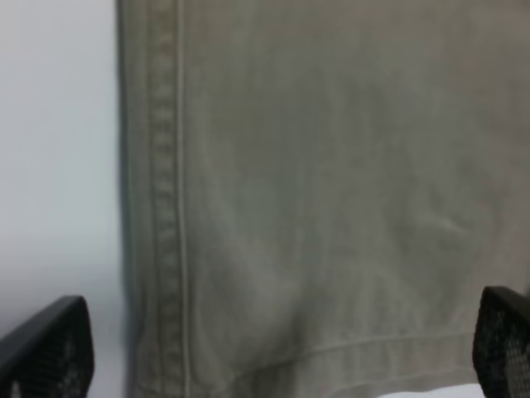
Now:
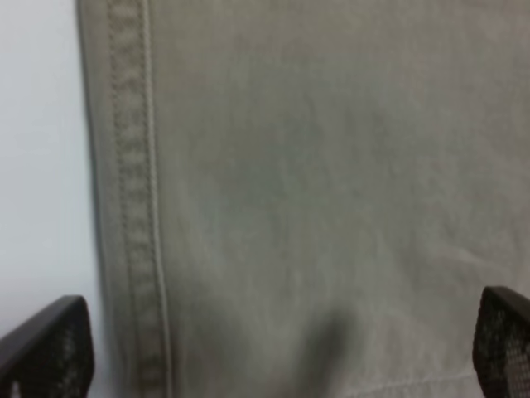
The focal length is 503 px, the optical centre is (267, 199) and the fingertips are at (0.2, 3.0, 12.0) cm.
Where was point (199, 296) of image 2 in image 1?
[214, 246]
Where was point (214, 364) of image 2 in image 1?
[223, 308]
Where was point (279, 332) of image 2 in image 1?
[281, 284]
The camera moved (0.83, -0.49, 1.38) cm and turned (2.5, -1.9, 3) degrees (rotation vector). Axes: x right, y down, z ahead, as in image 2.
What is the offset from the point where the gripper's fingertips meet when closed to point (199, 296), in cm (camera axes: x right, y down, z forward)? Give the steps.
In image 1: (214, 246)
Lens distortion: small
With the camera's turn undone = (214, 246) rotated by (-2.5, 1.9, -3) degrees = (234, 270)
Parallax in x = 234 - 199 = 35 px
Pixels from centre = 234 - 267 = -33 px
Depth = (focal length * move right - pixels from centre * move ahead) / parallax = (503 * 0.83 - (-33) * 1.38) / 35 = (417.49 - (-45.54)) / 35 = 463.03 / 35 = 13.2 cm
Right of the camera = (x - centre x) * depth / focal length = (199 - 267) * 13.2 / 503 = -1.8 cm
Down from the camera = (y - centre y) * depth / focal length = (296 - 199) * 13.2 / 503 = 2.5 cm
Offset = (right, down, depth) - fingertips = (-1.8, 2.5, 13.2) - (0.2, 3.0, 12.0) = (-2.0, -0.5, 1.2) cm
Is that point where the fingertips would close? maybe
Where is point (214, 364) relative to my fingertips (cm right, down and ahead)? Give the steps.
In image 1: (223, 308)
Lens distortion: small
With the camera's turn undone = (223, 308) rotated by (-2.5, 1.9, -3) degrees = (246, 333)
Parallax in x = 246 - 214 = 32 px
Pixels from centre = 246 - 267 = -21 px
Depth = (focal length * move right - pixels from centre * move ahead) / parallax = (503 * 0.83 - (-21) * 1.38) / 32 = (417.49 - (-28.98)) / 32 = 446.47 / 32 = 14.0 cm
Right of the camera = (x - centre x) * depth / focal length = (214 - 267) * 14.0 / 503 = -1.5 cm
Down from the camera = (y - centre y) * depth / focal length = (364 - 199) * 14.0 / 503 = 4.6 cm
Offset = (right, down, depth) - fingertips = (-1.5, 4.6, 14.0) - (0.2, 3.0, 12.0) = (-1.7, 1.6, 2.0) cm
Is that point where the fingertips would close? no
